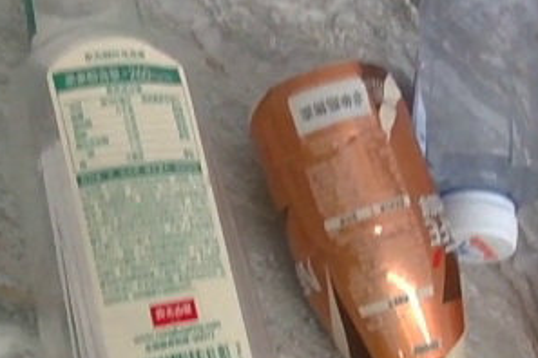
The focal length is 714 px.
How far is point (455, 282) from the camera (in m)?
0.244
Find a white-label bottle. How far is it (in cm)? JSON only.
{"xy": [135, 270], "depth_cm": 19.0}
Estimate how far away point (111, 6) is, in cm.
24.5
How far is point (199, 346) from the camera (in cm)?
18.6
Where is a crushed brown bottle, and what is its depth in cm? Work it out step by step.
Location: (368, 241)
Opposite edges: (324, 325), (459, 279)
Span in the image = sqrt((459 - 324)^2 + (325 - 279)^2) = 143 px
Physical span: about 4.9 cm
Depth = focal length * physical span / span in the image = 714 * 4.9 / 143 = 24.5 cm
